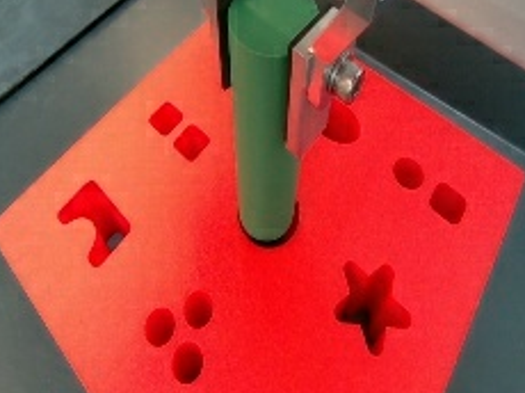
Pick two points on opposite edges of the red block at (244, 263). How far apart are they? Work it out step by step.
Physical span ~ 24.6 cm
Edges: (35, 183), (462, 346)
Span in the image = sqrt((462 - 35)**2 + (346 - 183)**2) = 457 px
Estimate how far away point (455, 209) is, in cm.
21.2
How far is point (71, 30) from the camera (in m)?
0.343
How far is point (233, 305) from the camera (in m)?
0.182
